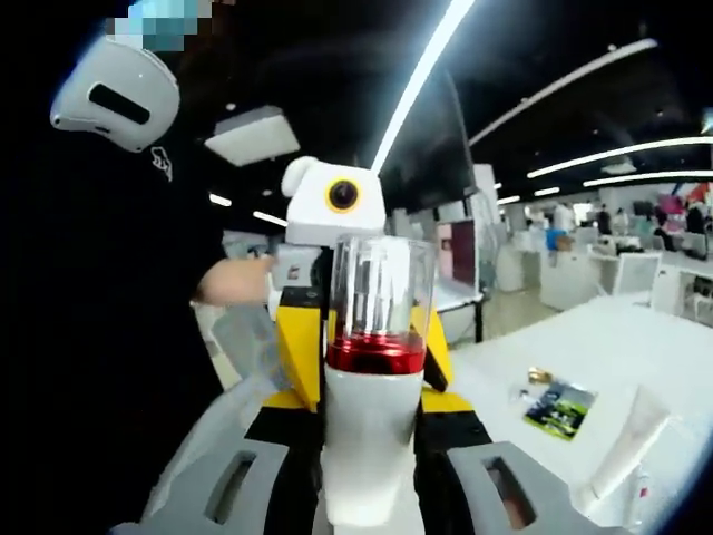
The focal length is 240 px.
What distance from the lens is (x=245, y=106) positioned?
5.877 ft

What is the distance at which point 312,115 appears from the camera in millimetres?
2330

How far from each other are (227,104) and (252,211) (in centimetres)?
393.7

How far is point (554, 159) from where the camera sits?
11.635 feet

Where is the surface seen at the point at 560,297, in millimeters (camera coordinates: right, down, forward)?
(2291, 211, 2173)

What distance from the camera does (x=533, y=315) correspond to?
7.770ft

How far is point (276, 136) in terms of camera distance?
7.323 ft

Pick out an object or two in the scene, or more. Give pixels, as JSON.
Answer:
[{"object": "tube", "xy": [622, 444]}, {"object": "sachet", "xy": [559, 405]}, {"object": "table", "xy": [602, 346]}]

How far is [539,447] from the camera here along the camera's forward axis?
0.744ft

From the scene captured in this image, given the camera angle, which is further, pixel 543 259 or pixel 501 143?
pixel 501 143

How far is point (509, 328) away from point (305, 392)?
2715 millimetres

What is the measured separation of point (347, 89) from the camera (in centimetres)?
193.9

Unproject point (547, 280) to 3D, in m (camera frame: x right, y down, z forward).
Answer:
(2.221, 0.010, 2.375)

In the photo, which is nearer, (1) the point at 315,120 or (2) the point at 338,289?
(2) the point at 338,289

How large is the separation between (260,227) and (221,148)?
3.187 metres

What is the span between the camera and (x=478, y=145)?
3.654m

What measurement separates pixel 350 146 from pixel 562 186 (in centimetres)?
469.5

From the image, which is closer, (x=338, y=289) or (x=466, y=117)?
(x=338, y=289)
